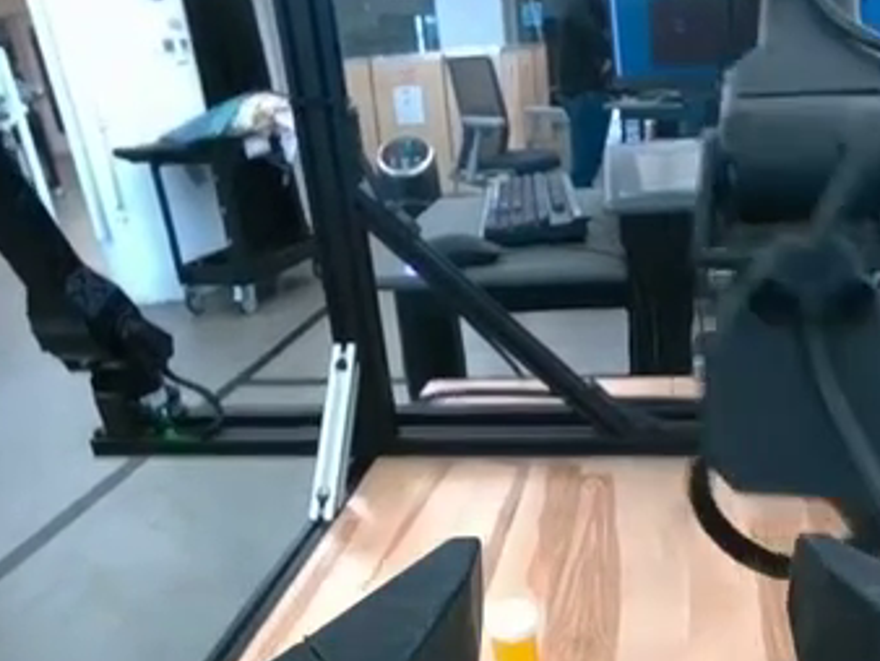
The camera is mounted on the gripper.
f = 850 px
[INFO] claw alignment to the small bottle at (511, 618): 36 millimetres left, 198 millimetres down
